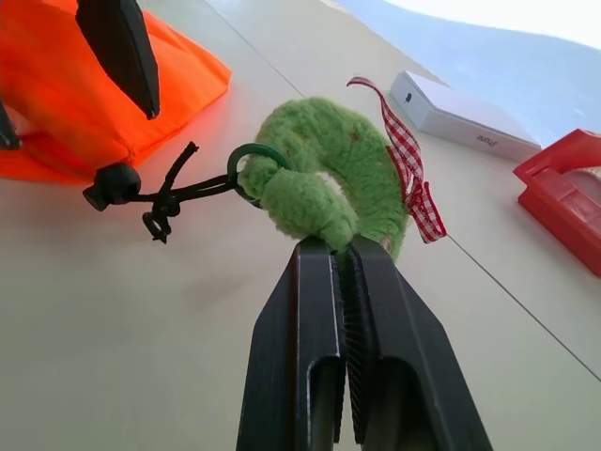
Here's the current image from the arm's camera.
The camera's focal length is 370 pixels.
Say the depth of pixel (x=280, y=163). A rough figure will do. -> approx. 11 cm
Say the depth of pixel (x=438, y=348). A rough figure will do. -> approx. 6 cm
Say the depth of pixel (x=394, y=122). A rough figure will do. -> approx. 12 cm
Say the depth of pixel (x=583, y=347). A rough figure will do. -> approx. 22 cm
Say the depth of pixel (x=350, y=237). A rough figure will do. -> approx. 10 cm
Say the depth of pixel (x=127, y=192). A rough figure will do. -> approx. 15 cm
